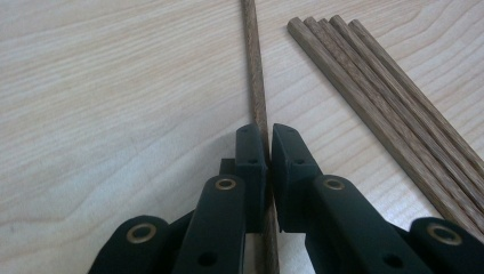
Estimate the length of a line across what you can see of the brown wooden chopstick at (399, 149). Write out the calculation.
Physical span ≈ 12.6 cm
Opposite edges: (289, 21), (467, 228)
Span in pixels = √((467 - 289)² + (228 - 21)²) = 273 px
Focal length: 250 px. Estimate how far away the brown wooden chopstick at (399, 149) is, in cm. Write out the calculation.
Depth = focal length × physical span / span in pixels = 250 × 12.6 / 273 = 11.5 cm
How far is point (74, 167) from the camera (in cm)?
10.7
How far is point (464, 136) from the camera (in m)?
0.12
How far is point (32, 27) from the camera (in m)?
0.13
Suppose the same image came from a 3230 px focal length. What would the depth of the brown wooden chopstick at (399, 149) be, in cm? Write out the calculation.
Depth = focal length × physical span / span in pixels = 3230 × 12.6 / 273 = 149.1 cm
